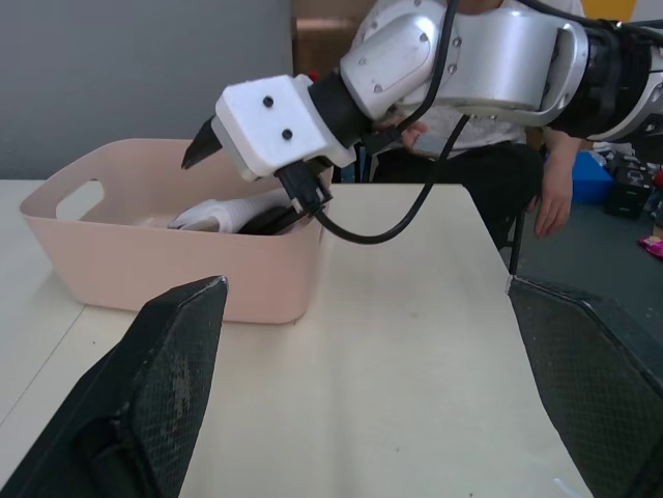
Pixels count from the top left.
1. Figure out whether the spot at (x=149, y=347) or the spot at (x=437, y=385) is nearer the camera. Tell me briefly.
That's the spot at (x=149, y=347).
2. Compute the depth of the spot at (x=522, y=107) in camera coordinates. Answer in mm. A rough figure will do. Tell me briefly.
That's 227 millimetres.
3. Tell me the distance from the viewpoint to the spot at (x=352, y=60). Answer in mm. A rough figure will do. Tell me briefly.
230 millimetres from the camera.
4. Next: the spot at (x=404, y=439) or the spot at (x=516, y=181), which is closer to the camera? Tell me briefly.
That's the spot at (x=404, y=439).
